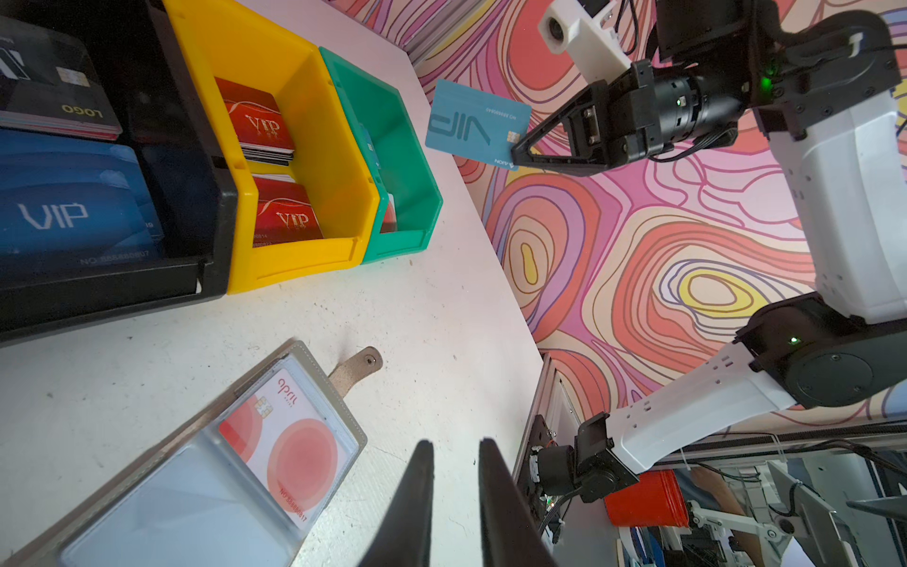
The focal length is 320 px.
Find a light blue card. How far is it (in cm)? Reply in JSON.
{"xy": [476, 123], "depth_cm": 27.9}
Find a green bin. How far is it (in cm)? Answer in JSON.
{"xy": [370, 99], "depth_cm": 36.6}
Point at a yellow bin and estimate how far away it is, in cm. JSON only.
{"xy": [234, 46], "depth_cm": 24.1}
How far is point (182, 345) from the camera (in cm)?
19.6
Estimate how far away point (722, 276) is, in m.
0.603
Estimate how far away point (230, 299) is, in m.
0.227
